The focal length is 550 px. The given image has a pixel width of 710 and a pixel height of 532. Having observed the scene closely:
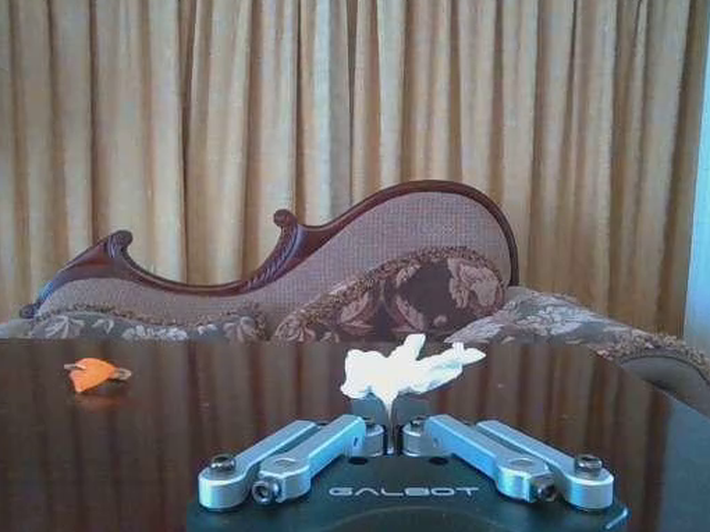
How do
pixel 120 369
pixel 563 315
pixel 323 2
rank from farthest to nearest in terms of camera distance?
pixel 323 2, pixel 563 315, pixel 120 369

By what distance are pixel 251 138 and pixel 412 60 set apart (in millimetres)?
774

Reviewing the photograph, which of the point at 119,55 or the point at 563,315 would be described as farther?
the point at 119,55

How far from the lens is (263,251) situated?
2.409 meters

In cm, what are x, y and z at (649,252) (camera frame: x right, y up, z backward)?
(135.5, 6.0, -248.6)

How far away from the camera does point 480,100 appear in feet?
7.870

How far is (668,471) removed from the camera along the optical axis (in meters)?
0.377

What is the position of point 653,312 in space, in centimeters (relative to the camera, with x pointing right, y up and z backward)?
(139.3, -21.8, -251.0)

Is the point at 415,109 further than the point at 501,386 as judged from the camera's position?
Yes

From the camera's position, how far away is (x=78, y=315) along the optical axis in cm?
163.0

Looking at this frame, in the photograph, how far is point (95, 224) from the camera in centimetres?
238.0

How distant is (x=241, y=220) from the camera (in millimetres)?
2386

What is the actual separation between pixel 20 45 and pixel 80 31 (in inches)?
9.98

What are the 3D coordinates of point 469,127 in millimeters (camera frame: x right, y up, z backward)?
(507, 609, -2413)

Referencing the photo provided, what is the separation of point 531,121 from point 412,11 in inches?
27.41

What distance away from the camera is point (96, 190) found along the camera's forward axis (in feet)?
7.763

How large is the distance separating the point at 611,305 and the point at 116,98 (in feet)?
7.755

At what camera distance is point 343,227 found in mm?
1889

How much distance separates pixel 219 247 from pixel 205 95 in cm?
65.1

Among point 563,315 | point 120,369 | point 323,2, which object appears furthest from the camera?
point 323,2

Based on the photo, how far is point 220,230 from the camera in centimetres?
239.5

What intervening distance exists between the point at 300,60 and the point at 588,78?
1265 millimetres

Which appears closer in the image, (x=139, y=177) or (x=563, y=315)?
(x=563, y=315)
